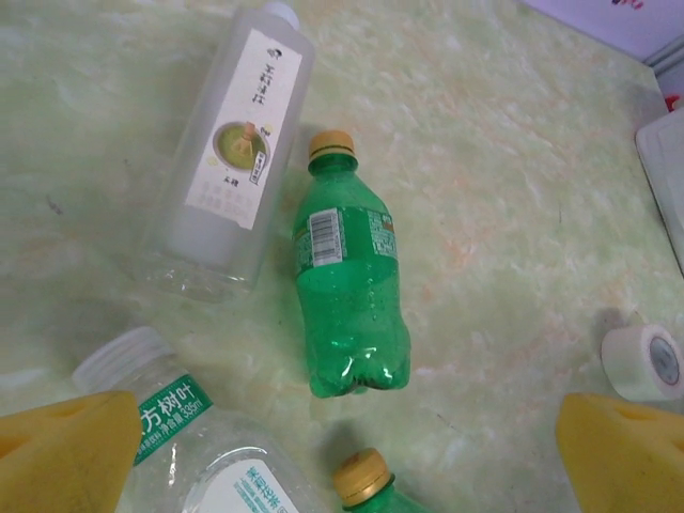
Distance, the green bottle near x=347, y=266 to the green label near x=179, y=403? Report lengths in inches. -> ~4.0 in
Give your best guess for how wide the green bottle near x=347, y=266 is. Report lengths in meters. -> ~0.056 m
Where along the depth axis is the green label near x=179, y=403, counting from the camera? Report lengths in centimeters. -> ~17.7 cm
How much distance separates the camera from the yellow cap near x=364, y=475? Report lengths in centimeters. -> ~21.7 cm
